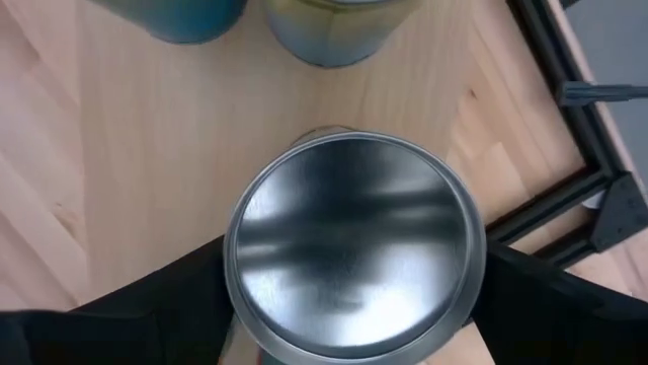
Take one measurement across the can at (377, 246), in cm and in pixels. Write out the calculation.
True size ≈ 6.6 cm
Endpoints: (224, 246), (486, 246)
Size in pixels = 486 − 224 = 262 px
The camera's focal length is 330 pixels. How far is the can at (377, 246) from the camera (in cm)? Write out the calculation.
Depth = focal length × true size / size in pixels = 330 × 6.6 / 262 = 8.3 cm
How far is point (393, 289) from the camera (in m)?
0.084
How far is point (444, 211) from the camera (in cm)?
8.3
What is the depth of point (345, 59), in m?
0.154
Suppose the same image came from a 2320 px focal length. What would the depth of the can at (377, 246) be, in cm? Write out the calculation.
Depth = focal length × true size / size in pixels = 2320 × 6.6 / 262 = 58.4 cm
